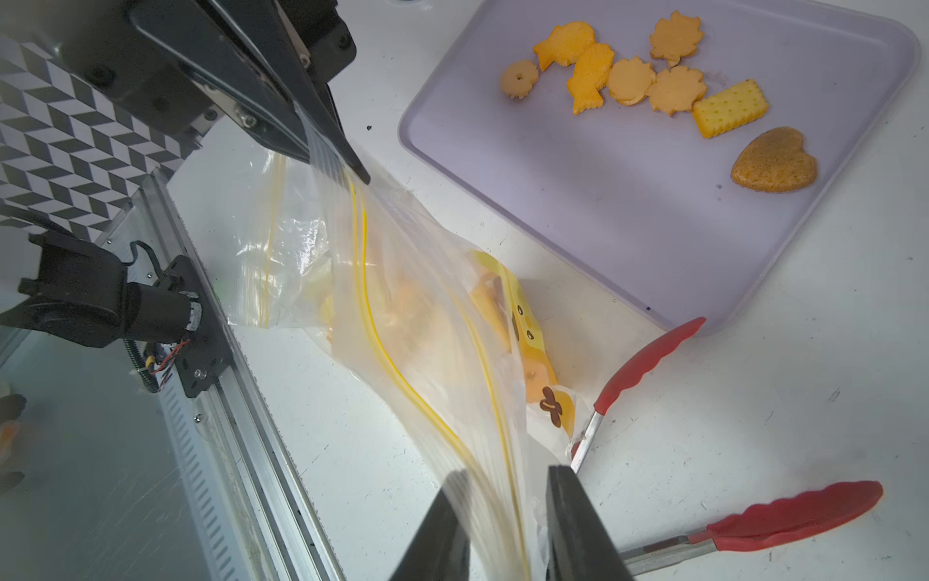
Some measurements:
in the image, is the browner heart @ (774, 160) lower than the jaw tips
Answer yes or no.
No.
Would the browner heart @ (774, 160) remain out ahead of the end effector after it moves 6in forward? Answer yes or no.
yes
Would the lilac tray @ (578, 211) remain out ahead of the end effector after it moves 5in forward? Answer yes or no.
yes
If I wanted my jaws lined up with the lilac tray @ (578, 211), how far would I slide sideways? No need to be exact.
Roughly 8cm to the right.
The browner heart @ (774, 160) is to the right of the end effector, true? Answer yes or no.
yes
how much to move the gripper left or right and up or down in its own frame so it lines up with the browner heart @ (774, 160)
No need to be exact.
It's 21cm to the right and 7cm up.
